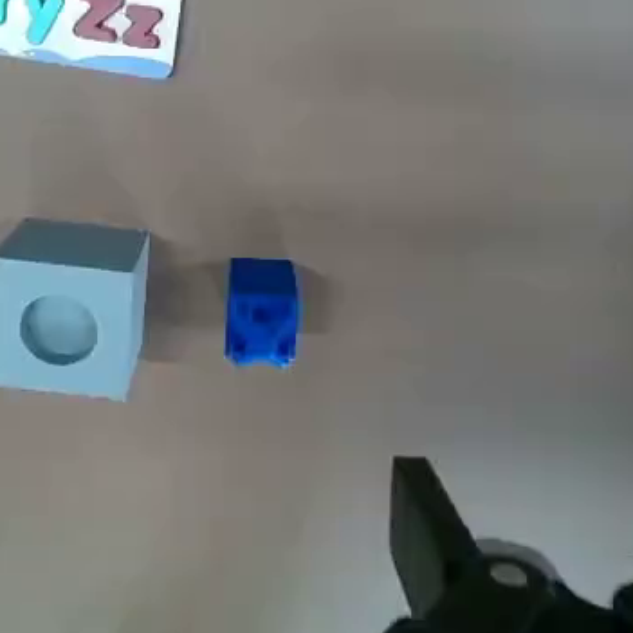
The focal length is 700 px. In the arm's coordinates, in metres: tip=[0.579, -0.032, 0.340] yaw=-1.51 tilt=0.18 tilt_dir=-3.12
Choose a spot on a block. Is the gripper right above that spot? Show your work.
Block: pixel (65, 282)
Spot straight below the gripper: (225, 164)
Offset right in the picture ≈ -0.098 m
Offset up in the picture ≈ -0.058 m
Picture right, in the arm's axes = (cos(yaw), sin(yaw)) = (cos(-1.51), sin(-1.51)) = (0.061, -0.998)
Picture up, in the arm's axes = (-sin(yaw), cos(yaw)) = (0.998, 0.061)
Move = offset right × picture right + offset up × picture up = -0.098 × (0.061, -0.998) + (-0.058) × (0.998, 0.061) = (-0.064, 0.094) m
Goal = tip + move = (0.579, -0.032) + (-0.064, 0.094) = (0.515, 0.062) m
Length of the move = √((-0.064)² + 0.094²) = 0.114 m
Lined up (within 0.02 m)? 0.114 ≥ 0.02, so no
